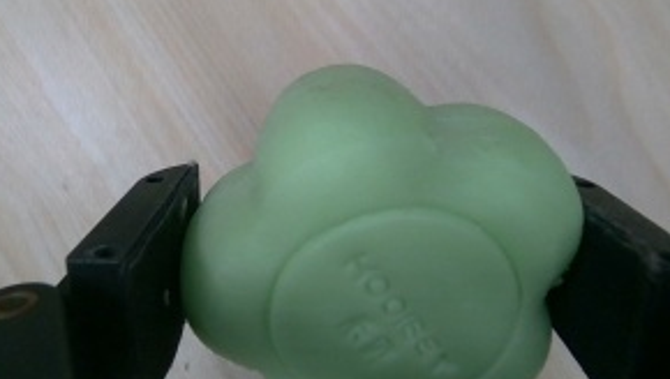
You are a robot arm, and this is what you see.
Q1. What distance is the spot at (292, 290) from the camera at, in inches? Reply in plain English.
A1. Along the camera's viewing axis, the spot at (292, 290) is 2.9 inches out.

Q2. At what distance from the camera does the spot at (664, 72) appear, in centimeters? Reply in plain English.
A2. The spot at (664, 72) is at a depth of 16.2 centimeters.

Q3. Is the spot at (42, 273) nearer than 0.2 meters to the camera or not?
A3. Yes

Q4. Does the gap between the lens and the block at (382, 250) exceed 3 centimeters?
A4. Yes

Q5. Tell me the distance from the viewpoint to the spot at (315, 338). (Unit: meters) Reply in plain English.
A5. The camera sees the spot at (315, 338) at a depth of 0.076 meters.

